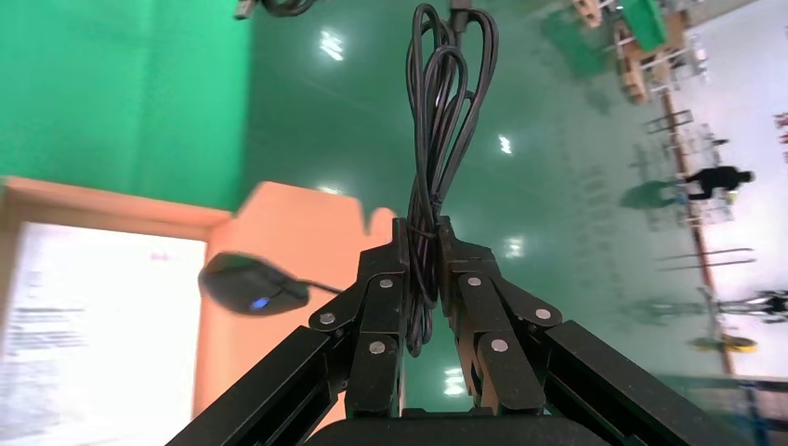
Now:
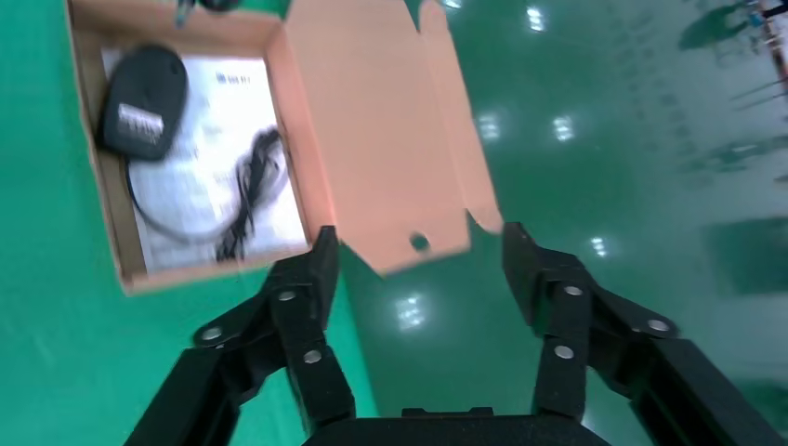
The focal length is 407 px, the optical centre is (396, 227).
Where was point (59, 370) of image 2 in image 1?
out of view
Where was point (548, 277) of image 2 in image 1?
on the gripper
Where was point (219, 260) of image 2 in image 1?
out of view
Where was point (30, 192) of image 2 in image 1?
out of view
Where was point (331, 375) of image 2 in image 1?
on the gripper
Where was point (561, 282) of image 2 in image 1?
on the gripper
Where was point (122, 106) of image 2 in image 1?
out of view
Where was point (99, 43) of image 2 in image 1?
out of view
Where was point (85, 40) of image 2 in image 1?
out of view
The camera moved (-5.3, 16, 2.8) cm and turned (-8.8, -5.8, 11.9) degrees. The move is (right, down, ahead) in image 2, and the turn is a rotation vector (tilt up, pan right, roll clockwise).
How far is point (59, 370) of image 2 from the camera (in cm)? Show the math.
In image 1: out of view, so can't triangulate
Depth ~ 30.6 cm
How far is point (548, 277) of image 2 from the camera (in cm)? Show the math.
In image 1: it moves with the camera, so can't triangulate
Depth ~ 12.0 cm
